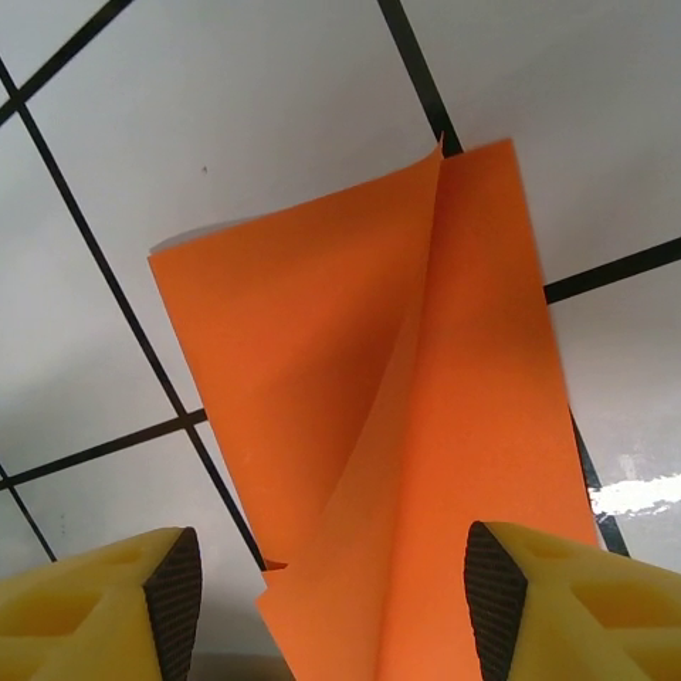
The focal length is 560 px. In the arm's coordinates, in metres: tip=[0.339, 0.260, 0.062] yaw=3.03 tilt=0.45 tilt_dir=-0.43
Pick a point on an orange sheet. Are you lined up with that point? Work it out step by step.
Orange sheet: at (363, 327)
Where the gripper would land: (413, 431)
Error right in the image ~ -0.013 m
Error up in the image ~ 0.024 m
Image right, in the arm's axes = (cos(yaw), sin(yaw)) = (cos(3.03), sin(3.03)) = (-0.994, 0.111)
Image up, in the arm's axes = (-sin(yaw), cos(yaw)) = (-0.111, -0.994)
Move = error right * image right + error up * image up = -0.013 * (-0.994, 0.111) + 0.024 * (-0.111, -0.994) = (0.010, -0.025) m
New position = tip + move = (0.339, 0.260) + (0.010, -0.025) = (0.349, 0.235) m
Length of the move = sqrt(0.010**2 + (-0.025)**2) = 0.027 m
Lined up (within 0.02 m)? 0.027 >= 0.02, so no
